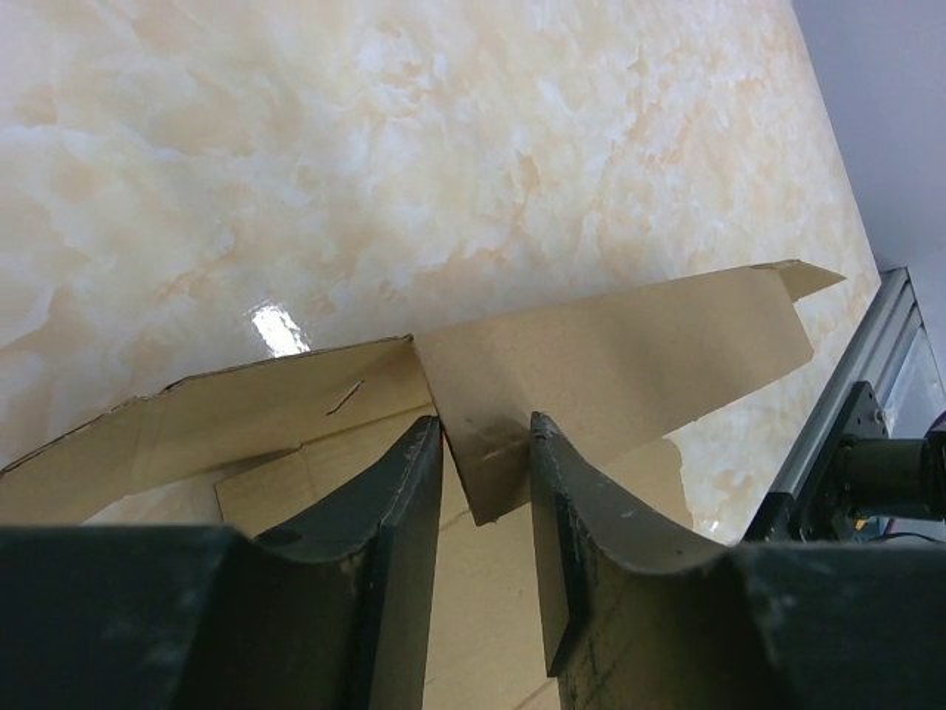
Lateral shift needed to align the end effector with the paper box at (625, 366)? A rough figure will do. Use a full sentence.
Centering the tool tip on the paper box at (625, 366) calls for a sideways translation of 0.04 m right.
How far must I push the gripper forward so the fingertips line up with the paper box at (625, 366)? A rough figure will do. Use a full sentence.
To be level with the paper box at (625, 366), the gripper must still advance 0.03 m.
